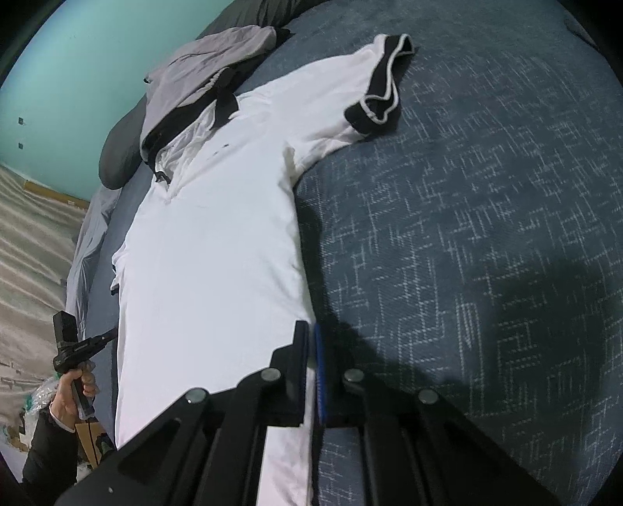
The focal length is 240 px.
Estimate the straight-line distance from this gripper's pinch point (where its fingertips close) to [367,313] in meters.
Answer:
0.033

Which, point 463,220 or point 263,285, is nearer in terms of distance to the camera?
point 463,220

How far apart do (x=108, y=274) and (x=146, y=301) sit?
53.1 cm

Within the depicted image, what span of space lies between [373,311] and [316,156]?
0.124m

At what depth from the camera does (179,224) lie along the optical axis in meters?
0.275

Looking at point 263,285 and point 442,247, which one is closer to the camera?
point 442,247

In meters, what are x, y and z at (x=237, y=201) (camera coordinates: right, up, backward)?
(-0.065, 0.058, -0.204)

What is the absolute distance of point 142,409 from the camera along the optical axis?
218mm

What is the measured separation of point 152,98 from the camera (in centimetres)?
45.5

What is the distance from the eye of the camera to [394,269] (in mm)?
117

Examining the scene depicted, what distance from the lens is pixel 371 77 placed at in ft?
0.499

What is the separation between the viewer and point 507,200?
8.6cm

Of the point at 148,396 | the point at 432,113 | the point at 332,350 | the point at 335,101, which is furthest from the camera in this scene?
the point at 148,396

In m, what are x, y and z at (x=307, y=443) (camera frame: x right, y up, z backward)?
(-0.001, -0.095, -0.102)

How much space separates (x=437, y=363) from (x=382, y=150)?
5.20 inches

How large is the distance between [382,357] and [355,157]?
0.425 feet

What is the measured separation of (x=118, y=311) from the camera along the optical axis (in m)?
0.418

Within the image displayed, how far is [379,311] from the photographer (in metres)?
0.114

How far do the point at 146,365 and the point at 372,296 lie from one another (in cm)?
28.8

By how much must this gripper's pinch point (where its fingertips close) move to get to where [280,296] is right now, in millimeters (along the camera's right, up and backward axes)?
(-18, 18, -14)

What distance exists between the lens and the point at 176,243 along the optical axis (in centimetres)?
26.2

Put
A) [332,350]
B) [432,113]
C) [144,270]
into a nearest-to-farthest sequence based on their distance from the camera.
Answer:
[332,350] < [432,113] < [144,270]

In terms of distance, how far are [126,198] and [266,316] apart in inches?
40.74

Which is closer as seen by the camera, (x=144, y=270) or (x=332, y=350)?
(x=332, y=350)

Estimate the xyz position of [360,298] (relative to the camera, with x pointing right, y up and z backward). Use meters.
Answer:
(0.027, -0.017, -0.123)

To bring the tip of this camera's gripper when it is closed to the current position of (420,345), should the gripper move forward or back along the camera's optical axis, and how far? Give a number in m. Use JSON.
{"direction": "back", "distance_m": 0.034}

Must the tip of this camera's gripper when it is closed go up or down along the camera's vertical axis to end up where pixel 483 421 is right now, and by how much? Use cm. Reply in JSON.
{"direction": "down", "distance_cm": 2.9}
